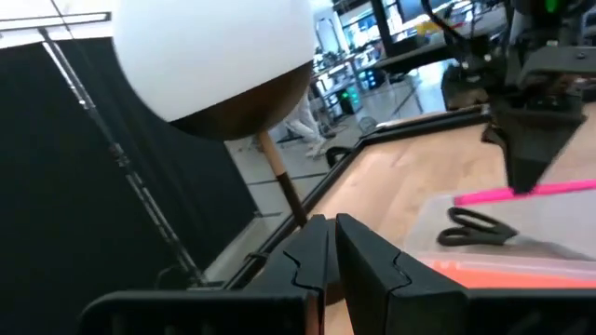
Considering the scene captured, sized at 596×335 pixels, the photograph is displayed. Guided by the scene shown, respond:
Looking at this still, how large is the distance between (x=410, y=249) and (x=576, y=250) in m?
0.157

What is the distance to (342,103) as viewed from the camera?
478.2cm

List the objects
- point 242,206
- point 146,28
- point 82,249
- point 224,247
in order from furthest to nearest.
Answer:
1. point 242,206
2. point 224,247
3. point 82,249
4. point 146,28

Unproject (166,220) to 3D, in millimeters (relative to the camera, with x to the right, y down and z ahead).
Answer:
(-914, 337, 2047)

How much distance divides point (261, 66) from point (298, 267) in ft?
0.734

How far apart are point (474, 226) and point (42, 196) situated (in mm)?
1904

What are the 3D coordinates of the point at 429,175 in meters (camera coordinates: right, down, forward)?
(0.230, 0.008, 0.534)

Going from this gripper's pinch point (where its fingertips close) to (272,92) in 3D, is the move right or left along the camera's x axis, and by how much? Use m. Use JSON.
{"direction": "left", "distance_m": 0.036}

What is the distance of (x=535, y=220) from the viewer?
1.097 ft

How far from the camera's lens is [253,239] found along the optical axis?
99.09 inches

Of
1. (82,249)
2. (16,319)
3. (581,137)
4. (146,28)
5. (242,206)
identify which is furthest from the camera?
(242,206)

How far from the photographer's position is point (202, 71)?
0.251 m

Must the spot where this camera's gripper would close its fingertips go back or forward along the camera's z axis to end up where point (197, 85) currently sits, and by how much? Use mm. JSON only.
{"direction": "forward", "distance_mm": 146}

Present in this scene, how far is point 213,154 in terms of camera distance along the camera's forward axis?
2523 millimetres

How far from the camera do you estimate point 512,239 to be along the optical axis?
1.050ft

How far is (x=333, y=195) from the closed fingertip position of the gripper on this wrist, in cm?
51.0

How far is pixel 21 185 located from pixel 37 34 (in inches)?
34.29

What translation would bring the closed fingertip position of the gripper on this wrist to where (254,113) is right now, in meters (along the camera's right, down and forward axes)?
(-0.053, -0.074, 0.177)

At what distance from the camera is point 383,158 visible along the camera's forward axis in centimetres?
69.5

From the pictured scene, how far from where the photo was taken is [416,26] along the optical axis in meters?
1.174

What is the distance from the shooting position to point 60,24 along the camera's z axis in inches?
69.69

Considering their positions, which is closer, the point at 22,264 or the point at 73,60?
the point at 22,264

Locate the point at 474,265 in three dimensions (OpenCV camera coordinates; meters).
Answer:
(0.161, 0.088, 0.276)

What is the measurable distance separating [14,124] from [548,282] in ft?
6.758

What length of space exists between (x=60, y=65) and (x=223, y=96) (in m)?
1.993

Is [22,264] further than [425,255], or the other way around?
[22,264]

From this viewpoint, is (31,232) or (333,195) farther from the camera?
(31,232)
